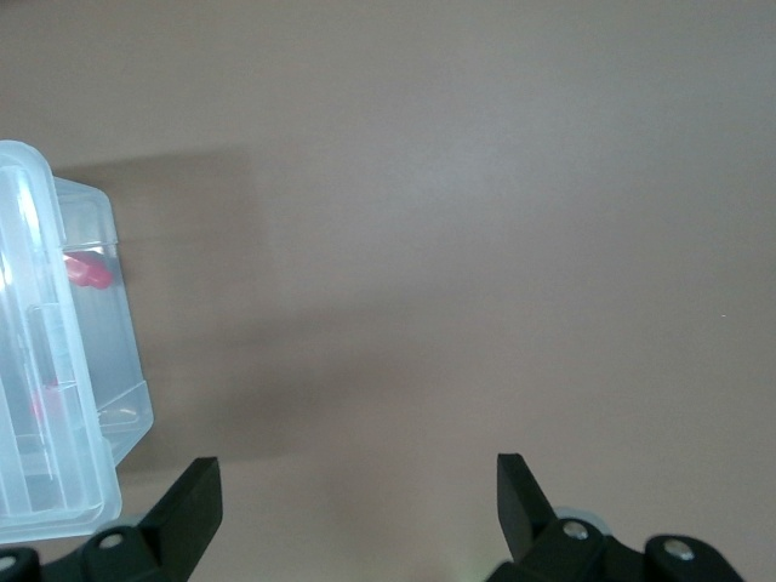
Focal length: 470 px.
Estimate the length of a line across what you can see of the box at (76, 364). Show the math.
True span: about 40.4 cm
Endpoints: (76, 183), (76, 534)
Span in pixels = 534 - 183 = 351 px
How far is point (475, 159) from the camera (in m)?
0.595
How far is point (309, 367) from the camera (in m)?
0.639
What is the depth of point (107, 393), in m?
0.581
